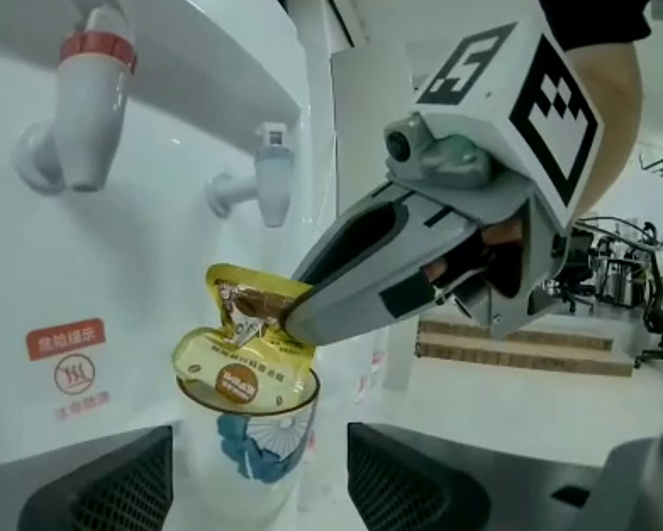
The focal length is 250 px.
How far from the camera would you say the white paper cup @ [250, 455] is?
About 8.8 cm
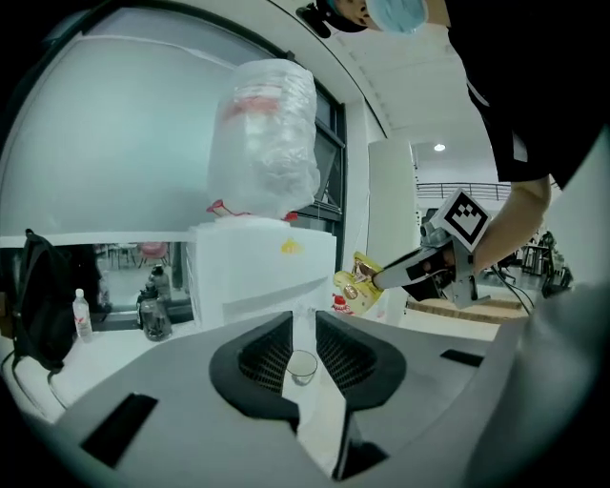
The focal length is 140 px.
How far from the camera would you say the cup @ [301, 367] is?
About 31.7 cm
